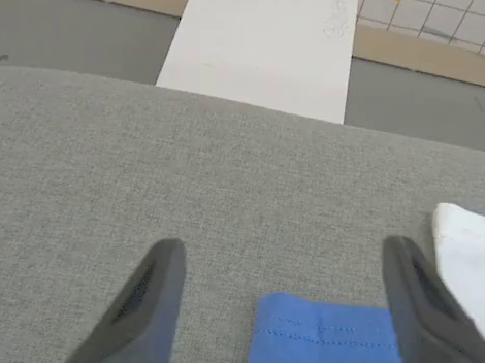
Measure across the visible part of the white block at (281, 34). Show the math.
Physical span ≈ 22.3 cm
Edge pixels: (182, 14), (352, 49)
Apparent span = √((352 − 182)² + (49 − 14)²) = 174 px
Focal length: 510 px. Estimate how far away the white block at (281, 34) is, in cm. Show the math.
Depth = focal length × physical span ÷ apparent span = 510 × 22.3 ÷ 174 = 65.4 cm
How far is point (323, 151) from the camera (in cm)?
31.0
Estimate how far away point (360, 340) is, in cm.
23.4
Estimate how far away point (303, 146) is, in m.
0.31
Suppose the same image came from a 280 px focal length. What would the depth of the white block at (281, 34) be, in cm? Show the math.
Depth = focal length × physical span ÷ apparent span = 280 × 22.3 ÷ 174 = 35.9 cm
